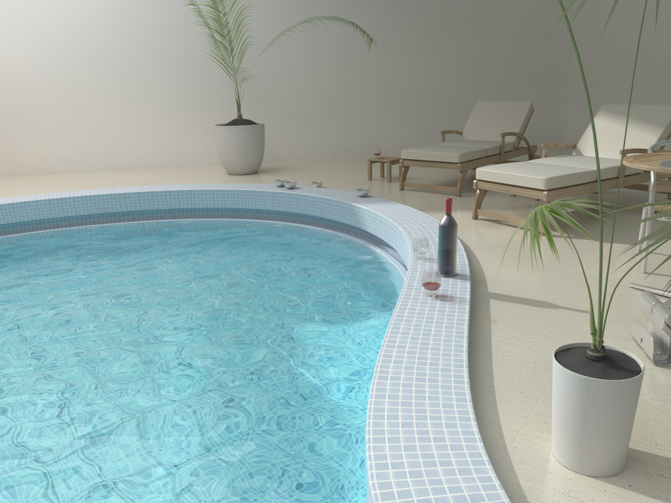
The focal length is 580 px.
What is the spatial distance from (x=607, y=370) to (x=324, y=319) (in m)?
2.07

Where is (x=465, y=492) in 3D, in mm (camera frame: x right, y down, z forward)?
(343, 637, 1533)

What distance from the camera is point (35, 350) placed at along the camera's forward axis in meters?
3.24

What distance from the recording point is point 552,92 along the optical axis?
936 cm

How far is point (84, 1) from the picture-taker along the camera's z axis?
7.70 metres

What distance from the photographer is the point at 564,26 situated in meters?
9.11

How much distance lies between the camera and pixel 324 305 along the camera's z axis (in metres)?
3.77

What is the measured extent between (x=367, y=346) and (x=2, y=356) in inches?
78.8

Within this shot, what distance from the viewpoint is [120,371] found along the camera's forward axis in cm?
297

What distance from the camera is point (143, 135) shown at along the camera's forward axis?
27.2 feet

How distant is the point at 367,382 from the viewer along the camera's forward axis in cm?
279

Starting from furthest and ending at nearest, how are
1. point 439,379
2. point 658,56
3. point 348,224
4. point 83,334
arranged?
point 658,56
point 348,224
point 83,334
point 439,379

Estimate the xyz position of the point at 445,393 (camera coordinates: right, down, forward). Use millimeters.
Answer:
(383, 495, 2018)

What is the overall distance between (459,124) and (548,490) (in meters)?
8.13

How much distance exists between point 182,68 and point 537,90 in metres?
5.50

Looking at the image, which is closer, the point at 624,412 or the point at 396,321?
the point at 624,412

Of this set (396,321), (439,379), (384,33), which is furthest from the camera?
(384,33)

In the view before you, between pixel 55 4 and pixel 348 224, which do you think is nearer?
pixel 348 224

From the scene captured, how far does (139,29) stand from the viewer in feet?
26.0

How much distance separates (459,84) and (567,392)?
8039 mm

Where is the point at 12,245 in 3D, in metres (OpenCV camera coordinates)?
(-3.04, -0.05, 5.46)

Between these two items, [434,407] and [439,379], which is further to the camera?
[439,379]

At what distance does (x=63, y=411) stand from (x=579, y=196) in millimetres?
4864
